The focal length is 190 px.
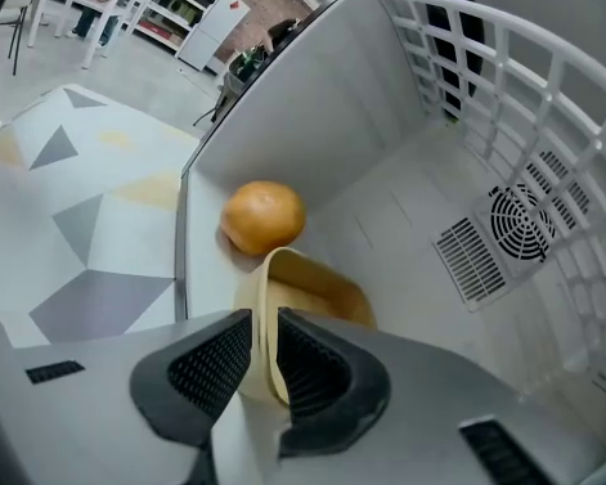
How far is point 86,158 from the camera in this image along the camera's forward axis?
0.122 metres

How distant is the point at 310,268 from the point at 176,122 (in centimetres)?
215.7

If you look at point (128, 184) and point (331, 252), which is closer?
point (128, 184)

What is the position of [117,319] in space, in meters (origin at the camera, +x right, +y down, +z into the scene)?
(-0.146, 0.071, 0.113)

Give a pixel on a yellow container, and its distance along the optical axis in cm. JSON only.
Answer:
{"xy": [331, 293], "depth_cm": 22.3}

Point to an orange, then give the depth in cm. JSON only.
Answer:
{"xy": [265, 216], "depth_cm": 15.8}

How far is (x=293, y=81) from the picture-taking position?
0.447 ft

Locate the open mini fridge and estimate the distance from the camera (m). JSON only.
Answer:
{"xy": [367, 142], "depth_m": 0.222}

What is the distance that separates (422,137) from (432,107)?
4.5cm

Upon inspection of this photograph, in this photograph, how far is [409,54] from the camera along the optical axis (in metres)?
0.134

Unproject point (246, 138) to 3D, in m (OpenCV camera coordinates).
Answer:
(-0.054, -0.104, 0.170)

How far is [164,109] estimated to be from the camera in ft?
4.508

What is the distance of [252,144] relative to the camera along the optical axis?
17.8 centimetres

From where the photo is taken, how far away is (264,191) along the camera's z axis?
0.551 feet

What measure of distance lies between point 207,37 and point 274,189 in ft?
13.118

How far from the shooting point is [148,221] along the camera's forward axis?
167mm

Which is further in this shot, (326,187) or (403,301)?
(326,187)

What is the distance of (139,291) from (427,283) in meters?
0.301

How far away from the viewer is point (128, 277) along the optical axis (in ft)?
0.433

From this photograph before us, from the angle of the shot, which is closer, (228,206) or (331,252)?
(228,206)
